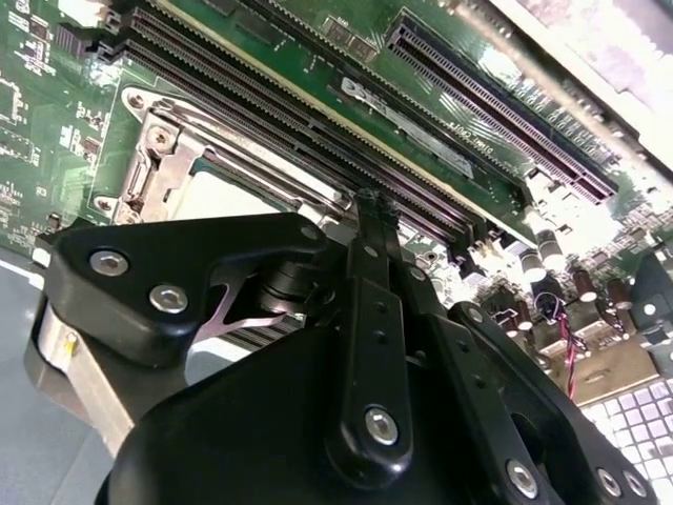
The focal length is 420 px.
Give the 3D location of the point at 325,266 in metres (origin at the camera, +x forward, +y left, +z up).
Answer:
(0.113, 0.003, -0.004)

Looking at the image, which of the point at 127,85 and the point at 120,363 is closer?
the point at 120,363

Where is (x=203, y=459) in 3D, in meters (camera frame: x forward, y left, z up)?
(0.054, 0.017, -0.027)

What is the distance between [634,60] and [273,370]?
6.9cm

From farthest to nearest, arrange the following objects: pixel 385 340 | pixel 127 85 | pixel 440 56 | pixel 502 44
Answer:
pixel 127 85 > pixel 440 56 > pixel 385 340 > pixel 502 44

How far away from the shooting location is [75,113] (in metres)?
0.15

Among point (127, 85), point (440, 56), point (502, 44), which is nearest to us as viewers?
point (502, 44)

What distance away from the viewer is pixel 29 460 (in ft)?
0.54

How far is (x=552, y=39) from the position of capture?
0.05 metres

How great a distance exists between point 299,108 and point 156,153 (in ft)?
0.19

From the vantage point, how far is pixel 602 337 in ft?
0.58

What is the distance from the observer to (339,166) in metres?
0.15

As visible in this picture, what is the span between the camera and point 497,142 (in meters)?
0.14

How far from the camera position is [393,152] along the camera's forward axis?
4.25 inches

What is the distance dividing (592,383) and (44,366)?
0.20m

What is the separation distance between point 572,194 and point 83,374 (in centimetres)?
15.5

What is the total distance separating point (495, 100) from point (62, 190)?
17.0cm

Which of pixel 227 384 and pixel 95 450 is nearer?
pixel 227 384

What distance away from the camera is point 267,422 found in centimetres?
6.3

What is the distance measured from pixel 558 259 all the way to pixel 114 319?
15.2 cm

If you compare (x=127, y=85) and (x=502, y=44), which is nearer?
(x=502, y=44)

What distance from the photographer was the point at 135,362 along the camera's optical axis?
70 mm

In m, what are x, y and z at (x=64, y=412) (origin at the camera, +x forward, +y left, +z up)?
(0.180, 0.118, -0.071)
